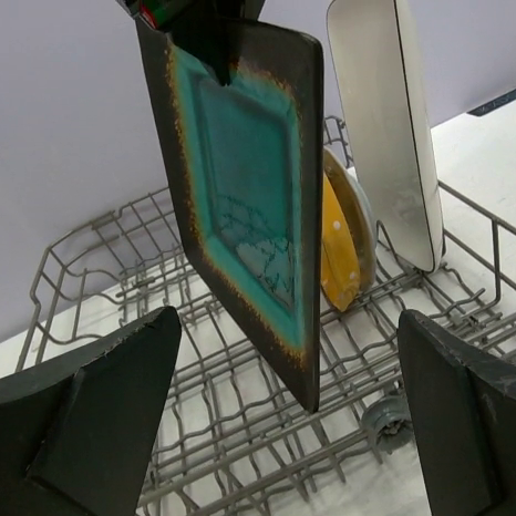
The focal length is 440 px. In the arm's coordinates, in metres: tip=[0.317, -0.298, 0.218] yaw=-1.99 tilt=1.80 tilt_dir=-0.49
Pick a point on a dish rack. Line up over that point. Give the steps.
Dish rack: at (200, 473)
Going straight down, the gripper lands: below the picture
Error right in the picture ≈ -0.089 m
Error up in the picture ≈ 0.018 m
Picture right, in the arm's axes = (cos(yaw), sin(yaw)) = (cos(-1.99), sin(-1.99)) = (-0.407, -0.913)
Picture up, in the arm's axes = (-sin(yaw), cos(yaw)) = (0.913, -0.407)
Move = error right × picture right + error up × picture up = -0.089 × (-0.407, -0.913) + 0.018 × (0.913, -0.407) = (0.053, 0.074) m
Goal = tip + move = (0.317, -0.298) + (0.053, 0.074) = (0.370, -0.224) m
Length of the move = √(0.053² + 0.074²) = 0.091 m
Lined up before the move (within 0.02 m)? 0.091 ≥ 0.02, so no
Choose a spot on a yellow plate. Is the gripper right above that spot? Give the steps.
Yellow plate: at (338, 260)
Going straight down, the gripper lands: below the picture
Error right in the picture ≈ 0.004 m
Error up in the picture ≈ 0.174 m
Picture right, in the arm's axes = (cos(yaw), sin(yaw)) = (cos(-1.99), sin(-1.99)) = (-0.407, -0.913)
Picture up, in the arm's axes = (-sin(yaw), cos(yaw)) = (0.913, -0.407)
Move = error right × picture right + error up × picture up = 0.004 × (-0.407, -0.913) + 0.174 × (0.913, -0.407) = (0.157, -0.074) m
Goal = tip + move = (0.317, -0.298) + (0.157, -0.074) = (0.474, -0.372) m
Length of the move = √(0.157² + (-0.074)²) = 0.174 m
Lined up (within 0.02 m)? 0.174 ≥ 0.02, so no
